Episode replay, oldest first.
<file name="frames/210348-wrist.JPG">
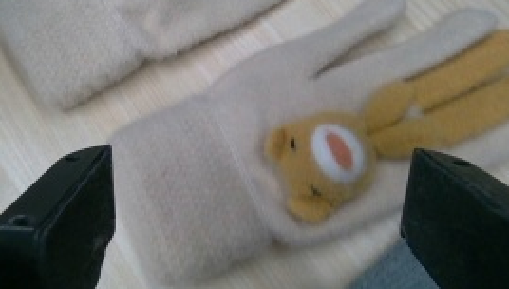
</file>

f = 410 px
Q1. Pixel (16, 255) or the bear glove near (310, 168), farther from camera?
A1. bear glove near (310, 168)

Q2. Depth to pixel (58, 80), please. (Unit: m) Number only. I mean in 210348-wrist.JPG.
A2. 0.186

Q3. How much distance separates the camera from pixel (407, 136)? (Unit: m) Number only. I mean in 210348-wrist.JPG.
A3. 0.181

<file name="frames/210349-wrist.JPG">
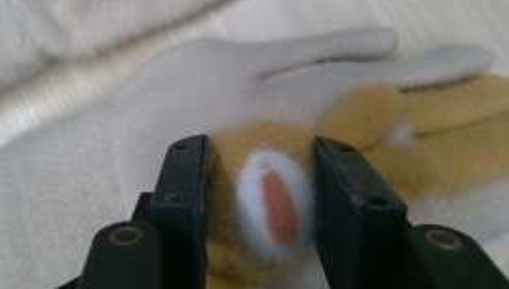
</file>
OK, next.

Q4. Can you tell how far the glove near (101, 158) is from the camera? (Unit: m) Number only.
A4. 0.117

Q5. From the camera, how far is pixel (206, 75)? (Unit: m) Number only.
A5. 0.107

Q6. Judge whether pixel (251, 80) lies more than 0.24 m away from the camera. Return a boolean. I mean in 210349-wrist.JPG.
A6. False

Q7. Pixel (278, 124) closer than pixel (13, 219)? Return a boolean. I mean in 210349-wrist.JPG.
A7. True

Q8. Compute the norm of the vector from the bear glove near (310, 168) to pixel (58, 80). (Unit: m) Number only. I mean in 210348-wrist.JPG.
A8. 0.122

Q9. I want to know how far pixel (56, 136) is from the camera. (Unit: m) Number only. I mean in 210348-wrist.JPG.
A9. 0.194

